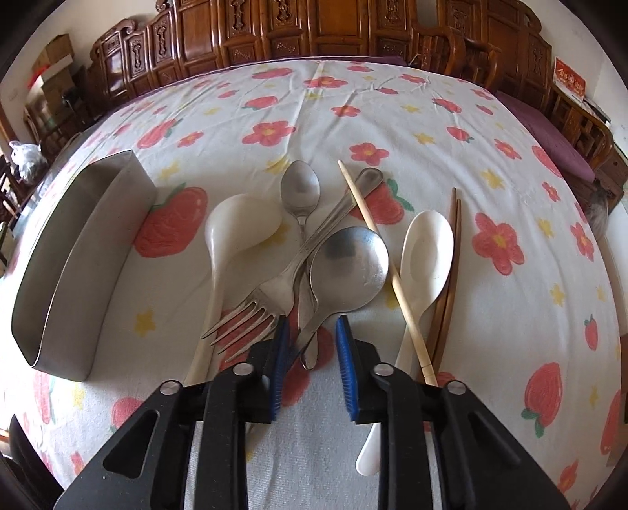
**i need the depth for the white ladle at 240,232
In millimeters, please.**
143mm

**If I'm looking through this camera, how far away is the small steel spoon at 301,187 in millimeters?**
169mm

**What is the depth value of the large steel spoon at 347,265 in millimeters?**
138mm

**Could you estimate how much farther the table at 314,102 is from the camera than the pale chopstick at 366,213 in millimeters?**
106mm

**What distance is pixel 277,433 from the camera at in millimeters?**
103mm

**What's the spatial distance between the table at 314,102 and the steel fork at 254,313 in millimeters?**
272mm

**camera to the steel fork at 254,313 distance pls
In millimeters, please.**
136mm

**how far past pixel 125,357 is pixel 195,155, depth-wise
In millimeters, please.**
102mm

